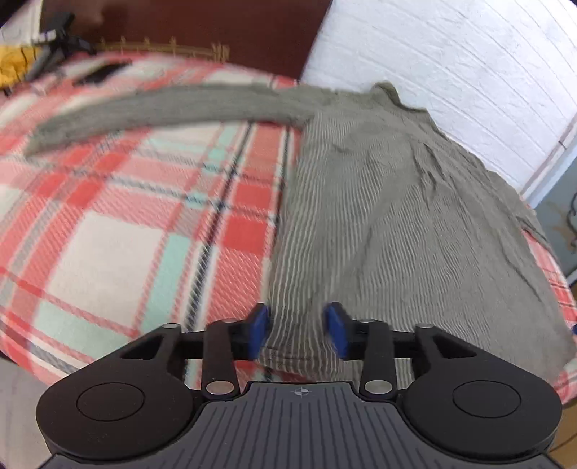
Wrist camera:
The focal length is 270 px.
**Can you estimate how far the dark wooden headboard at pixel <201, 25> is from the spot at <232, 280>, in cm?**
~70.0 cm

**Which sits closer to the camera, the phone at pixel <100, 73> or the white brick wall at pixel <450, 54>, in this frame?**
The phone

**Along the viewing direction, how far away is the spot at <413, 202>, in cm?**
~31.4 cm

**What depth does the camera see the dark wooden headboard at pixel <201, 25> at, in cm?**
~49.0 cm

